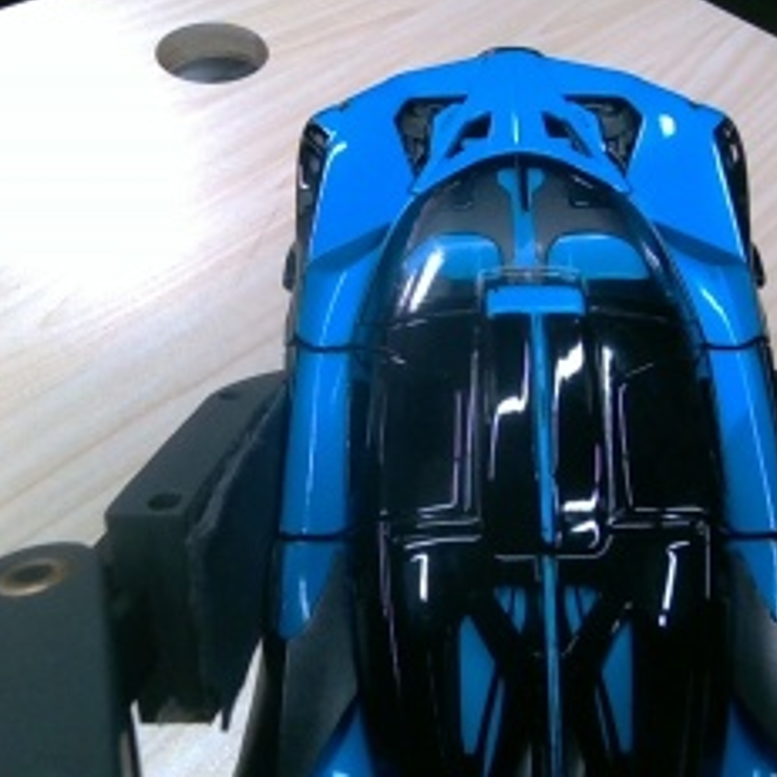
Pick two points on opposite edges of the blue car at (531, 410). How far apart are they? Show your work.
Real span ≈ 5.6 cm
Endpoints: (290, 410), (771, 410)
Apparent span = 771 − 290 = 481 px
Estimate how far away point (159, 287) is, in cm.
25.0
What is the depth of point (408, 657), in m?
0.076
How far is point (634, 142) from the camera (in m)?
0.098
